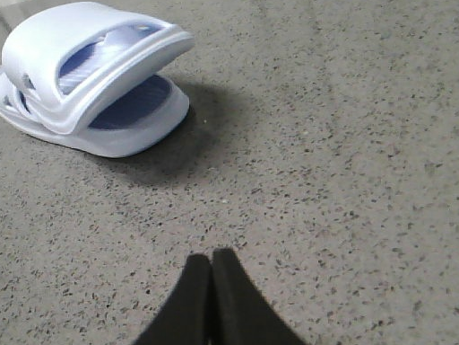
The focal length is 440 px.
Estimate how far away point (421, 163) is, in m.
0.21
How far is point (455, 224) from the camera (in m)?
0.18
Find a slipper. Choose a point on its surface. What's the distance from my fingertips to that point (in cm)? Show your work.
Where the fingertips would meet: pixel (215, 284), depth ≈ 11.7 cm
Slipper: pixel (76, 84), depth ≈ 23.4 cm
Forward = object depth - fingertip depth = 23.4 - 11.7 = 11.7 cm
Right of the fingertips ≈ -7.3 cm
Down from the fingertips ≈ -7.5 cm
Total distance = √(forward² + right² + down²) = √(11.7² + (-7.3)² + (-7.5)²) = 15.7 cm
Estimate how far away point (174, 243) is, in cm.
23.7
